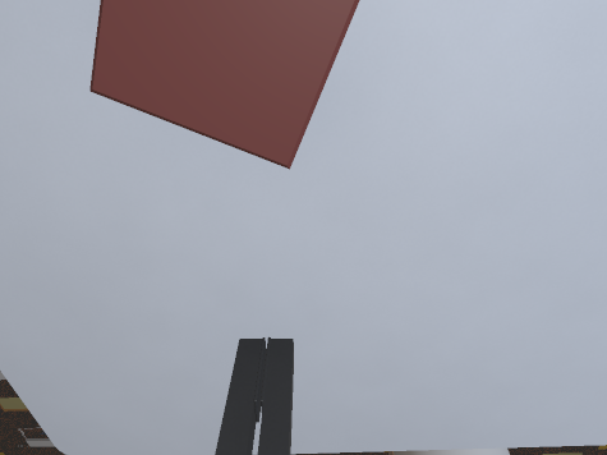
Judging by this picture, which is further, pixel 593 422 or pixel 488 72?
pixel 593 422

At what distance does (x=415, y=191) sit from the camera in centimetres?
11.4

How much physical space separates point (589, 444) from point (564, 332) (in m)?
0.08

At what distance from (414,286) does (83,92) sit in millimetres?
120

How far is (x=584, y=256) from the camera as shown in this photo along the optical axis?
125 mm

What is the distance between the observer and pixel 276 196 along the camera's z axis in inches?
4.59

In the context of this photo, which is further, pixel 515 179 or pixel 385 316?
pixel 385 316

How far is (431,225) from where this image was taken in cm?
12.0

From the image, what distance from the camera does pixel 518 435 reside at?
0.571ft

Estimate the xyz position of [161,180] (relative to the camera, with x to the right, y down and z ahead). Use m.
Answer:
(-0.044, -0.014, 0.115)

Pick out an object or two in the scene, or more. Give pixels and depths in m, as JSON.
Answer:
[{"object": "block", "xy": [224, 53], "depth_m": 0.074}]

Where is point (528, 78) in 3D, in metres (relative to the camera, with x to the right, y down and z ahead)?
(0.059, -0.039, 0.098)

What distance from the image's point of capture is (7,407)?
1342mm

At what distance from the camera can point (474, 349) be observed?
14.7 cm

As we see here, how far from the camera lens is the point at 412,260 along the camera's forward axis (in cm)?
12.7

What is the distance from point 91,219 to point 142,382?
0.08 metres

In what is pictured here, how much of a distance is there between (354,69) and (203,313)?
0.10 metres

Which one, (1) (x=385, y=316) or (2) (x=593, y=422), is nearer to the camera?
(1) (x=385, y=316)
